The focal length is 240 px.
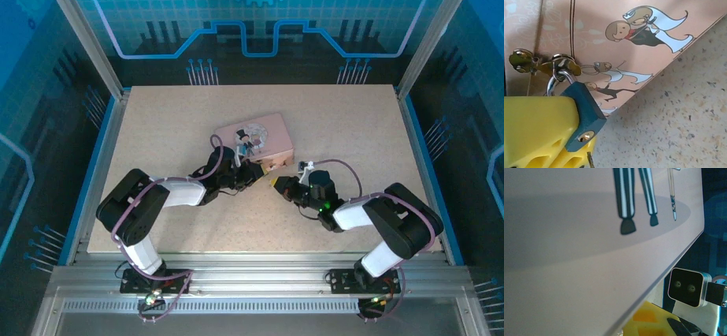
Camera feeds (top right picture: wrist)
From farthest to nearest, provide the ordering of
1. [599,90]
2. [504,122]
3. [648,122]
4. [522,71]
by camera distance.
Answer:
[648,122], [599,90], [522,71], [504,122]

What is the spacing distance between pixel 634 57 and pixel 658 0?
0.114 ft

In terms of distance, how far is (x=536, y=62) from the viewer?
0.399 feet

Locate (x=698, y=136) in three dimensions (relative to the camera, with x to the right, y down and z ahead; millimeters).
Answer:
(52, 32, 152)

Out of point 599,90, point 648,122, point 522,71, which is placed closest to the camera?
point 522,71

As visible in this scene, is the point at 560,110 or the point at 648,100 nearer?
the point at 560,110

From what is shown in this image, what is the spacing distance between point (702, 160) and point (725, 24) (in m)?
0.081

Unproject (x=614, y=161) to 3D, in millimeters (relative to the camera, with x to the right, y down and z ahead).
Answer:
(-1, 78, 240)

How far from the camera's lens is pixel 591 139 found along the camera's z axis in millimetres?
116

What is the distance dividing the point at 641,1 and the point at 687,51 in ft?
0.274

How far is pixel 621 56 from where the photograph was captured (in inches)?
4.95

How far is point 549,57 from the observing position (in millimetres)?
121

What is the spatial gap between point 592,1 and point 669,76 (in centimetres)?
10.4

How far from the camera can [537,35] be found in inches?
4.19

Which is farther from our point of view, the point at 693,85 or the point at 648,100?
the point at 648,100

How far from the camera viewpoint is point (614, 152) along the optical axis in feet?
0.791

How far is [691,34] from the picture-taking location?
0.119 m

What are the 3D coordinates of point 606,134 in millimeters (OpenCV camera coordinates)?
(-10, 55, 261)

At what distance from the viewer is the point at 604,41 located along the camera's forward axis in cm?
11.4

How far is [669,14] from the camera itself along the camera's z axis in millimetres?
106

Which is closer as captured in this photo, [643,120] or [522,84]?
[522,84]

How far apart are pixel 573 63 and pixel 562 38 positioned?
0.017 metres

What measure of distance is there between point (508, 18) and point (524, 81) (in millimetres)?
49
